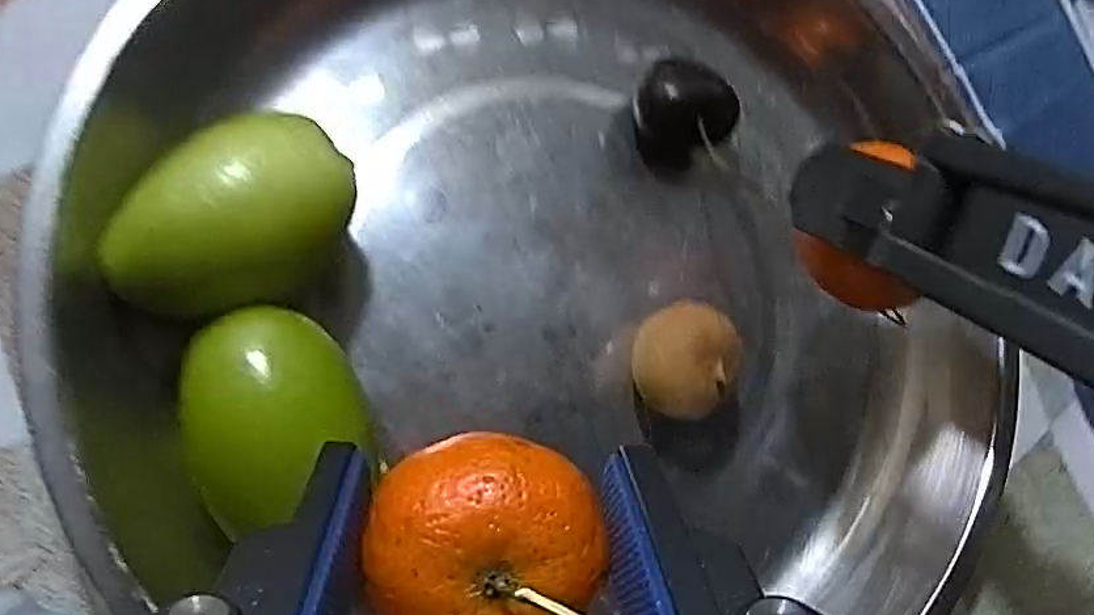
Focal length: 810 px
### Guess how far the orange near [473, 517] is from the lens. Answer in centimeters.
Approx. 10.3 cm.

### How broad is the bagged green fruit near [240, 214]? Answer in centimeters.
Approx. 5.0 cm.

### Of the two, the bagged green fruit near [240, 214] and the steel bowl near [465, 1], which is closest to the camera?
The bagged green fruit.

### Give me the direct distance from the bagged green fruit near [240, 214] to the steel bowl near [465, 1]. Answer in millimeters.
Approx. 94 mm.

